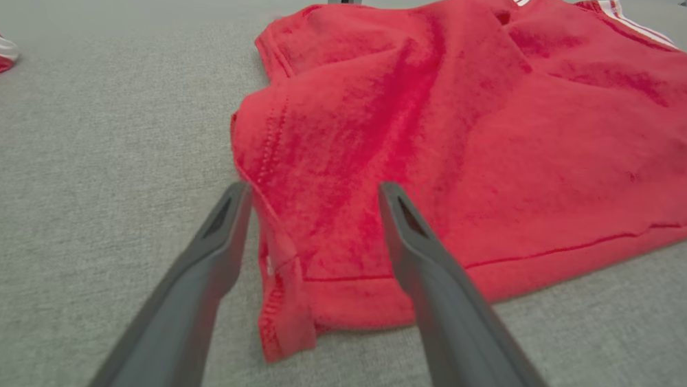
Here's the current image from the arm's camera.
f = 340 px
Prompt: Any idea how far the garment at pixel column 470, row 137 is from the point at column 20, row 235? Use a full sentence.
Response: Measured in 3D, the distance from the garment at pixel column 470, row 137 to the point at column 20, row 235 is 0.223m.

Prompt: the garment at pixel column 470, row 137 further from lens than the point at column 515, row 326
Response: Yep.

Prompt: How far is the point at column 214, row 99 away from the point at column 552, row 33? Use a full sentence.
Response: A string stretched from the point at column 214, row 99 to the point at column 552, row 33 would measure 0.259m.

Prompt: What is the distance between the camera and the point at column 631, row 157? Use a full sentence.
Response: Along the camera's viewing axis, the point at column 631, row 157 is 0.172m out.

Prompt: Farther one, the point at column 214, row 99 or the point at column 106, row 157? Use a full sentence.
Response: For the point at column 214, row 99 versus the point at column 106, row 157, the deeper object is the point at column 214, row 99.

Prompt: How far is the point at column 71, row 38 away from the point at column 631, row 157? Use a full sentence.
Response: From the point at column 71, row 38 to the point at column 631, row 157 it is 0.437m.

